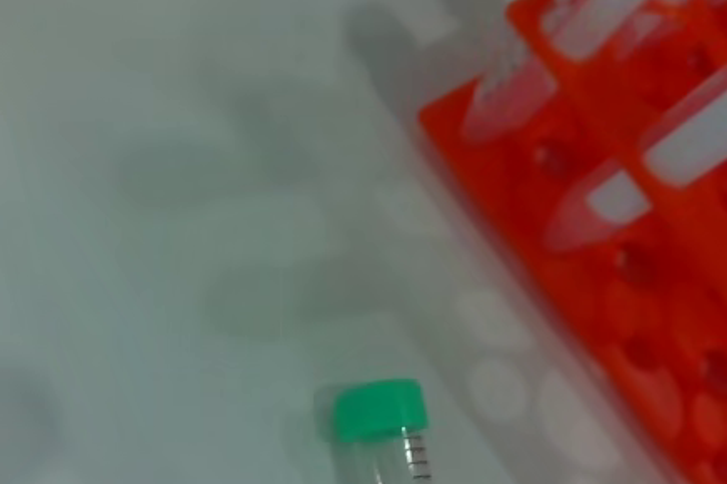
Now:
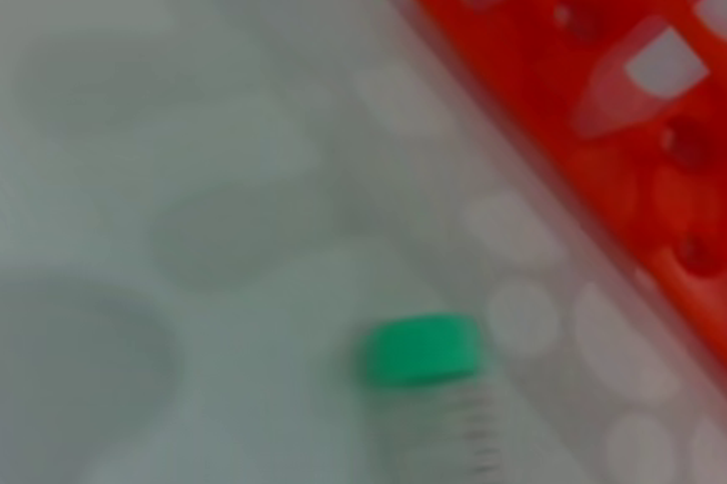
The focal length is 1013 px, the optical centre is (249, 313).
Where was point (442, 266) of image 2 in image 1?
[435, 343]
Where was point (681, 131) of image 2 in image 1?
[631, 253]
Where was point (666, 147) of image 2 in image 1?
[618, 265]
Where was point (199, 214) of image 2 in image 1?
[244, 283]
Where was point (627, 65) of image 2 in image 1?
[588, 197]
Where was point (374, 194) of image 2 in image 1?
[383, 281]
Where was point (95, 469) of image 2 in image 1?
[151, 478]
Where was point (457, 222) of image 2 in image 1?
[449, 310]
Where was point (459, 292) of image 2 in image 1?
[447, 366]
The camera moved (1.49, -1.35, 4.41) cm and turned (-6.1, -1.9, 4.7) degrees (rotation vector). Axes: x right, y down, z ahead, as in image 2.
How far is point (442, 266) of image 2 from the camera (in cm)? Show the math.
Match in image 1: (435, 343)
Lens distortion: small
With the camera's turn undone = (435, 343) rotated by (6.1, 1.9, -4.7) degrees = (468, 218)
Shift in y = 218 − 266 = -48 px
Pixels from centre = 218 − 313 = -95 px
Depth = (focal length × move down − pixels from centre × move ahead) / shift = (1013 × (-1.35) − (-95) × 4.41) / (-48) = (-1367.55 − (-418.95)) / (-48) = -948.6 / (-48) = 19.8 cm
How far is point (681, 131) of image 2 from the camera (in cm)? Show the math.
Match in image 1: (631, 253)
Lens distortion: small
With the camera's turn undone = (631, 253) rotated by (6.1, 1.9, -4.7) degrees = (665, 109)
Shift in y = 109 − 131 = -22 px
Pixels from centre = 109 − 313 = -204 px
Depth = (focal length × move down − pixels from centre × move ahead) / shift = (1013 × (-1.35) − (-204) × 4.41) / (-22) = (-1367.55 − (-899.64)) / (-22) = -467.91 / (-22) = 21.3 cm
